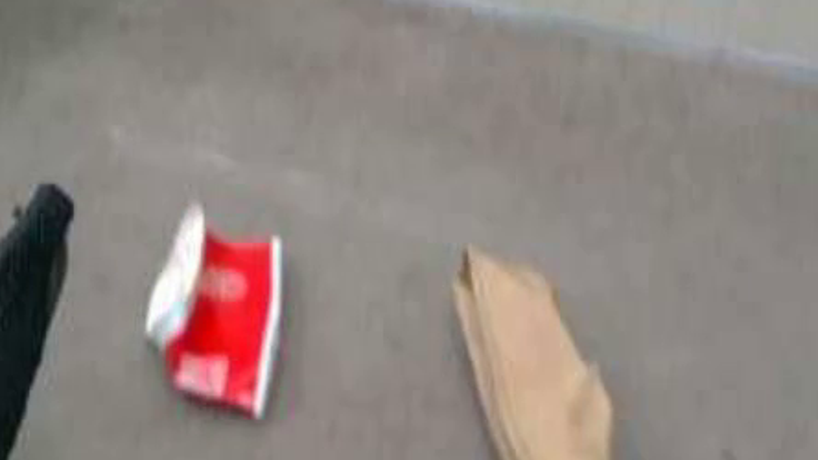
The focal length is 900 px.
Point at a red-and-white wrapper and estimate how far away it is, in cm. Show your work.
Position in the image: (214, 300)
Edge pixels: (155, 286), (277, 328)
Apparent size = sqrt((277 - 155)^2 + (328 - 286)^2) = 129 px
True size ≈ 10.0 cm
Depth = focal length * true size / apparent size = 900 * 10.0 / 129 = 69.8 cm
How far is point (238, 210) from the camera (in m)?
0.862
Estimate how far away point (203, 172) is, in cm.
90.6
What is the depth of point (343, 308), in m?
0.769
